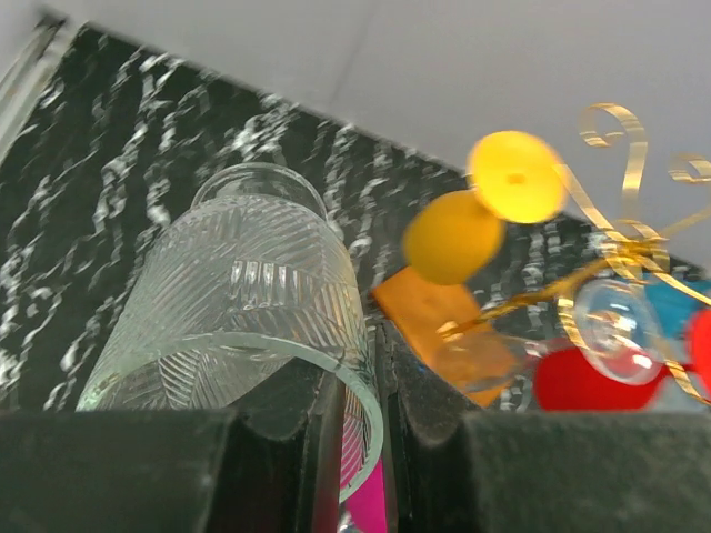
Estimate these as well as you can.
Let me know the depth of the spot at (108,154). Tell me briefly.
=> From where the picture was taken, the spot at (108,154) is about 59.6 centimetres away.
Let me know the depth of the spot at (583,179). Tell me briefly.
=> From where the picture was taken, the spot at (583,179) is about 74.2 centimetres away.
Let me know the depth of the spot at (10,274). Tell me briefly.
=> From where the picture was taken, the spot at (10,274) is about 51.9 centimetres away.
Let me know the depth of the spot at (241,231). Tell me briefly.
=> From where the picture was taken, the spot at (241,231) is about 13.4 centimetres away.
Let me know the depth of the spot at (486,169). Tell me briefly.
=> From where the picture was taken, the spot at (486,169) is about 35.1 centimetres away.
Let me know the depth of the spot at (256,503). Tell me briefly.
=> From where the picture was taken, the spot at (256,503) is about 4.6 centimetres away.
